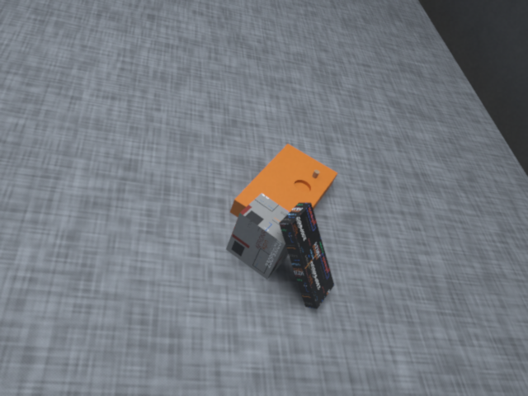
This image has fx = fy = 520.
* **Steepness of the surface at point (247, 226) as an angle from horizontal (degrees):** 90
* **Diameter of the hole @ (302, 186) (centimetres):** 2.2
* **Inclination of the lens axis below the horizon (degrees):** 43
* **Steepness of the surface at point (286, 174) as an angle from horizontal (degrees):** 0
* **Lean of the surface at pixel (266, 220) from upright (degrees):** 90
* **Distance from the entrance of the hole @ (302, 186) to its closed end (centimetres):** 0.5
